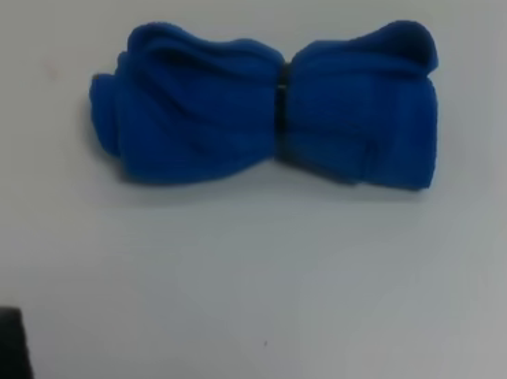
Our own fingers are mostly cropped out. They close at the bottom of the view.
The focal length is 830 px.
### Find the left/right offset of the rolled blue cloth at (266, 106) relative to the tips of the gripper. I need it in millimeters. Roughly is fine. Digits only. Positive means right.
-39

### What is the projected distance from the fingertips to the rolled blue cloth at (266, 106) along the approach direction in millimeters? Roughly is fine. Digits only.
262

